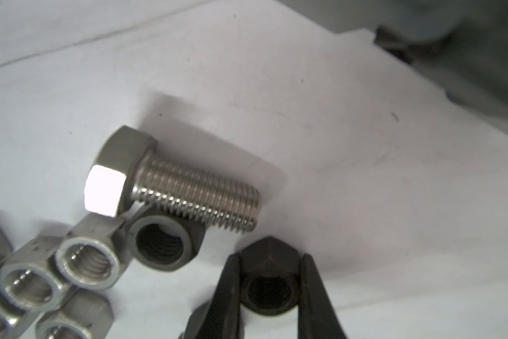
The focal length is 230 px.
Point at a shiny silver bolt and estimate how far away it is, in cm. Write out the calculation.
Position in the image: (192, 187)
Opposite edges: (93, 165), (260, 209)
Span in pixels = √((260 - 93)² + (209 - 165)²) = 173 px
Real span ≈ 4.6 cm
Depth = focal length × real span / span in pixels = 230 × 4.6 / 173 = 6.1 cm
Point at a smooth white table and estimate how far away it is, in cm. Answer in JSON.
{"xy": [373, 173], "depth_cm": 8.4}
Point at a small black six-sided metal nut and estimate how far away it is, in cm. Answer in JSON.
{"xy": [269, 286], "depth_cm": 9.0}
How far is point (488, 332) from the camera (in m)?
0.106
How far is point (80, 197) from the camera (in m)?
0.089
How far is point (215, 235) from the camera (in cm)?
9.3
